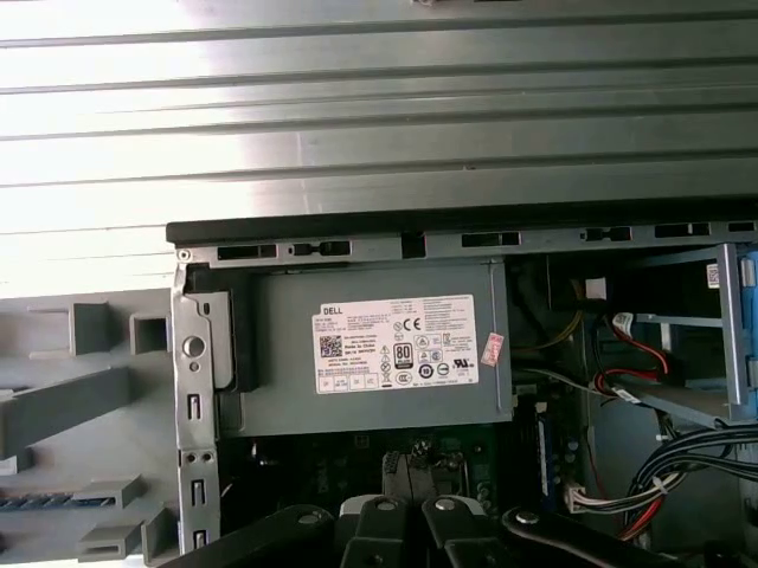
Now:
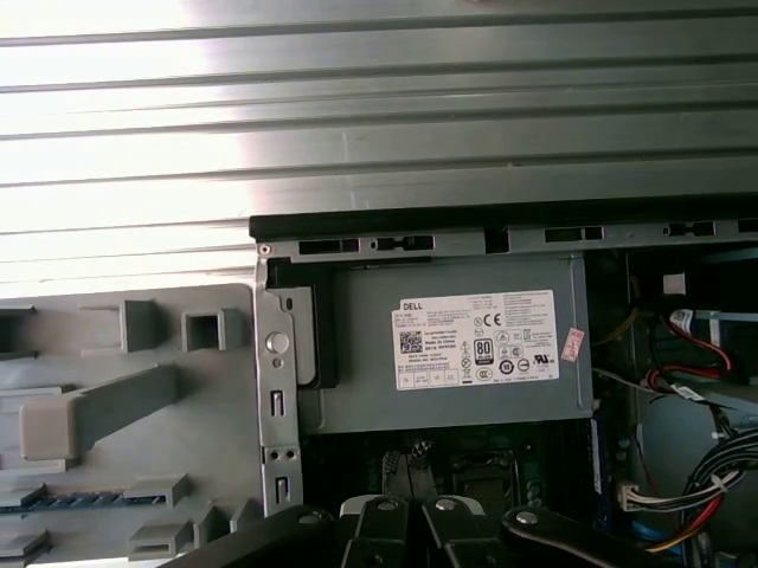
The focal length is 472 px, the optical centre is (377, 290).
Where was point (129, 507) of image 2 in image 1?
[79, 508]
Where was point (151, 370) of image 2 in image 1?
[100, 373]
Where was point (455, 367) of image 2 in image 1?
[375, 371]
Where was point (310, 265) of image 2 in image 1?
[228, 270]
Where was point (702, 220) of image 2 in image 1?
[619, 225]
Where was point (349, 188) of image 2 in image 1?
[303, 191]
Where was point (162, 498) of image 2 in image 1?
[112, 500]
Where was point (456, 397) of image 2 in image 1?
[378, 400]
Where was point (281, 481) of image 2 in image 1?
[197, 483]
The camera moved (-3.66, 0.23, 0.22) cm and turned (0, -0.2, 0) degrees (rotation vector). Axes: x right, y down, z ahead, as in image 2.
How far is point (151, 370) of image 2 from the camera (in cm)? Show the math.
In image 1: (100, 373)
Lens distortion: small
Without the rotation = (100, 373) rotated by (0, 0.2, 0) degrees = (102, 373)
Shift in x = 102 - 151 = -49 px
Pixels from centre = 102 - 377 = -275 px
Depth = (focal length · move right - pixels from centre · move ahead) / shift = (472 · (-3.66) - (-275) · 0.22) / (-49) = (-1727.52 - (-60.5)) / (-49) = -1667.02 / (-49) = 34.0 cm
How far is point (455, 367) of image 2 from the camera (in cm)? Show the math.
In image 1: (375, 371)
Lens distortion: small
Without the rotation = (375, 371) rotated by (0, 0.2, 0) degrees = (377, 371)
Shift in x = 377 - 455 = -78 px
Pixels from centre = 377 - 377 = 0 px
Depth = (focal length · move right - pixels from centre · move ahead) / shift = (472 · (-3.66) - 0 · 0.22) / (-78) = (-1727.52 - 0) / (-78) = -1727.52 / (-78) = 22.1 cm
